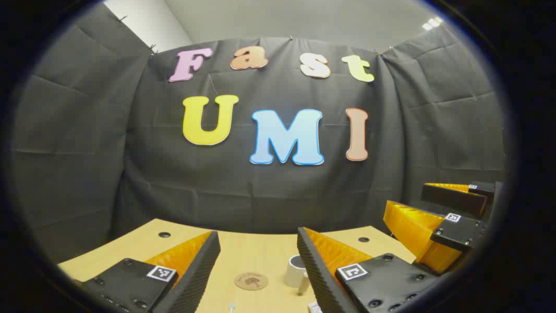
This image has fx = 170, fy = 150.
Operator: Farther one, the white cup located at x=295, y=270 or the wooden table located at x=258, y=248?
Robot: the wooden table
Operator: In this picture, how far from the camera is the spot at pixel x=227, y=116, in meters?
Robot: about 0.931m
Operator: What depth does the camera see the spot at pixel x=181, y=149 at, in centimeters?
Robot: about 88.0cm
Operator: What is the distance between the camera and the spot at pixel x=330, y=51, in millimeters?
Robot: about 1058mm
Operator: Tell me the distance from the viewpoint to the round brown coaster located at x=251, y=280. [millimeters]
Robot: about 384mm
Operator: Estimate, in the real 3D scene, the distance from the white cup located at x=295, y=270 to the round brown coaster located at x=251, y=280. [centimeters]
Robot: about 16.2cm
